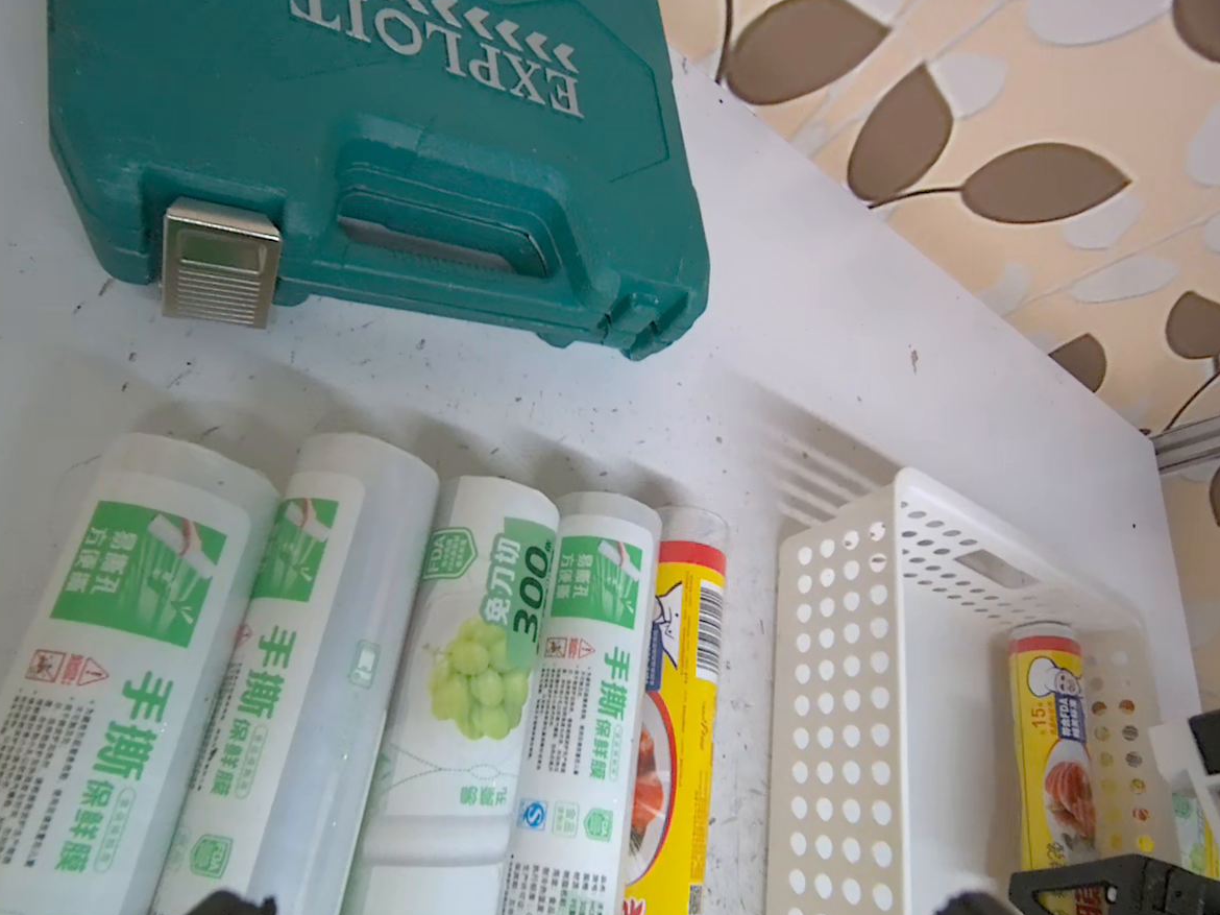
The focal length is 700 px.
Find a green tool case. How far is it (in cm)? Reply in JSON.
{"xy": [379, 83], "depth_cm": 24.7}
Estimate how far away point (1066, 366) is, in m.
0.706
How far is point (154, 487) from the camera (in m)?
0.185
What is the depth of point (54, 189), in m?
0.232
